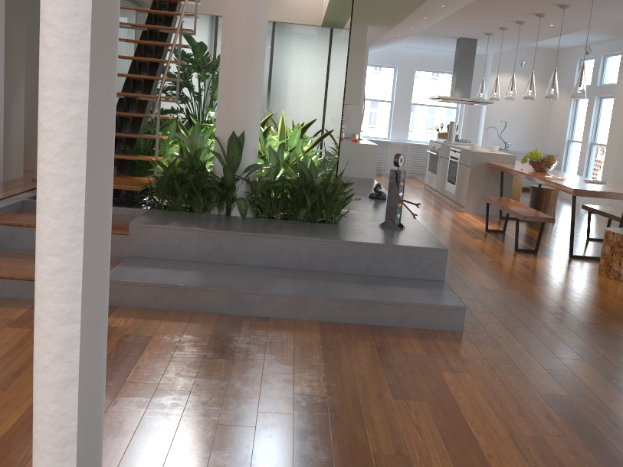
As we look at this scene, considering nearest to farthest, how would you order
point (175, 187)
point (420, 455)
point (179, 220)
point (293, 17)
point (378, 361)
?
point (420, 455)
point (378, 361)
point (179, 220)
point (175, 187)
point (293, 17)

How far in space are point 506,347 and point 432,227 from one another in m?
3.94

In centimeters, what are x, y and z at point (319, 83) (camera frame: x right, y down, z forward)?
(10, -203, 915)

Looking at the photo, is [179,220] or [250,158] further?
[250,158]

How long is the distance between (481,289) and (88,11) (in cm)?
445

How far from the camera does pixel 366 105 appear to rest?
44.9ft

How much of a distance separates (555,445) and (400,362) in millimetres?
925

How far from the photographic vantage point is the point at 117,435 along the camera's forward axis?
2.45m

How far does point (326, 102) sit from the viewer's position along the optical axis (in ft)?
29.4

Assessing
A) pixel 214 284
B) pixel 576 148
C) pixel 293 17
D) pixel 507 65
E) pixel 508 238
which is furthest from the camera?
pixel 507 65

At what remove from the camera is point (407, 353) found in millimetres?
3536

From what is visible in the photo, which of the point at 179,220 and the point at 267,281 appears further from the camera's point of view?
the point at 179,220

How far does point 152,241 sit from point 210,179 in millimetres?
750

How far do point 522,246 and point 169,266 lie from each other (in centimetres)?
404

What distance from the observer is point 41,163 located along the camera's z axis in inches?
38.3

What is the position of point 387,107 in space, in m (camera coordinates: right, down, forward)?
(1.54, -2.56, 13.70)

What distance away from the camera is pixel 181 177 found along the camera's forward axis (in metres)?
4.97

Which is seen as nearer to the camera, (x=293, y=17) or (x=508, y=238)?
(x=508, y=238)

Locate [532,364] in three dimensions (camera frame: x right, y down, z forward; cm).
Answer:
(115, 69, 352)

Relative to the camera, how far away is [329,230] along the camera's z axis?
15.7ft

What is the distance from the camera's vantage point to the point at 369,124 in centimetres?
1376

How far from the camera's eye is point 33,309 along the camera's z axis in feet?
12.2

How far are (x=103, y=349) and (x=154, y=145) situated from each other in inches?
200
